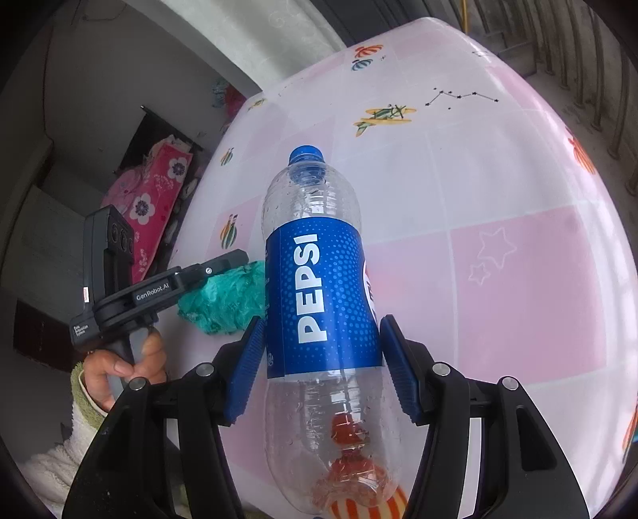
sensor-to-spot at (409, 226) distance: 152 mm
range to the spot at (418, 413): 62 mm
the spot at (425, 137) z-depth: 169 mm
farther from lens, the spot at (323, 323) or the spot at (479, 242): the spot at (479, 242)
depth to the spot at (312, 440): 78 mm
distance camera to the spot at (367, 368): 94 mm
